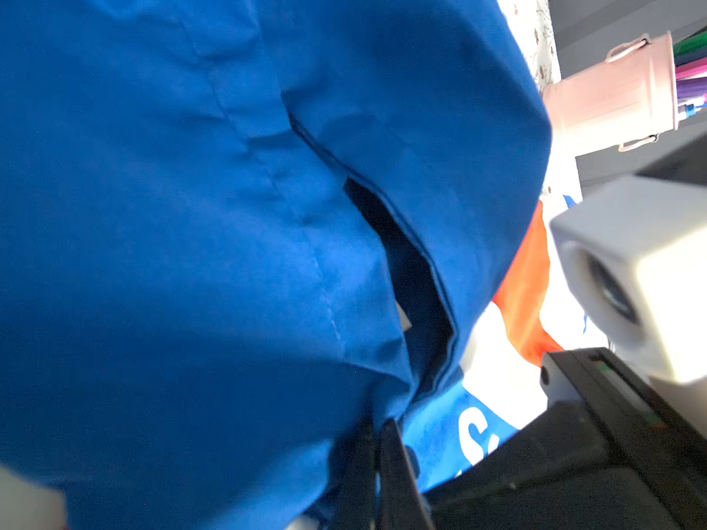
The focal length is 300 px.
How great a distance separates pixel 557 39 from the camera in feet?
1.507

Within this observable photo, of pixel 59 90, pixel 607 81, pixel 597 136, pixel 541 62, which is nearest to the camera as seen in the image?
pixel 59 90

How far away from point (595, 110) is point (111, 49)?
42.3 centimetres

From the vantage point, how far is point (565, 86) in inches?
13.22

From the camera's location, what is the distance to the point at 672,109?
10.81 inches

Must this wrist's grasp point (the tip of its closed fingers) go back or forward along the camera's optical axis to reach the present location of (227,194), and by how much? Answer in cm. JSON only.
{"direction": "back", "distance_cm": 1.8}

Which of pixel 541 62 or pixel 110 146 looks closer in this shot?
pixel 110 146

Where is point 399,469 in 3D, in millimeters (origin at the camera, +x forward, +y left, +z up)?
(70, -11, -46)

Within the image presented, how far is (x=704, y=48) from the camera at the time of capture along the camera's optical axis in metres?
0.259

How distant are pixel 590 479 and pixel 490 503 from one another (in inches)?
1.09

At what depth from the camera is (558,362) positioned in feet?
0.359

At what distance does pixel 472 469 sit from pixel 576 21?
2.052 ft

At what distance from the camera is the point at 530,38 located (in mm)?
335

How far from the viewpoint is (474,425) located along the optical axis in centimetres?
16.9

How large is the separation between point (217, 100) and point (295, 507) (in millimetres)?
108

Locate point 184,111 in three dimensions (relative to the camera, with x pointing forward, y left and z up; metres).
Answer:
(0.075, 0.040, 0.035)

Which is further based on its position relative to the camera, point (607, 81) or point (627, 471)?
point (607, 81)

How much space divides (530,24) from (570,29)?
18.9cm

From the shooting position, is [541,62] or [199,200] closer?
[199,200]

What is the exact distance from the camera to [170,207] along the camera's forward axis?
7.1 centimetres

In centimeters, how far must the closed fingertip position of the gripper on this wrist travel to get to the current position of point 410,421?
2.6

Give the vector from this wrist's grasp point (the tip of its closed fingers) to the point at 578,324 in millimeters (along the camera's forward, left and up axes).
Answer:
(187, -219, -6)

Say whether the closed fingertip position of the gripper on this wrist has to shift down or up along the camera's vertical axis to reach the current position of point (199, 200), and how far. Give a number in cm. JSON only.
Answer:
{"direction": "up", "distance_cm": 6.4}

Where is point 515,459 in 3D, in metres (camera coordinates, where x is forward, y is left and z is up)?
(0.088, -0.050, -0.056)

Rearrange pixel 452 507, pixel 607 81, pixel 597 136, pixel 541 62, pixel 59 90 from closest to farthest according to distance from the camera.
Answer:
pixel 59 90 → pixel 452 507 → pixel 607 81 → pixel 597 136 → pixel 541 62

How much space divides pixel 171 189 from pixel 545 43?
497 millimetres

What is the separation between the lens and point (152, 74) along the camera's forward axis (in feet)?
0.234
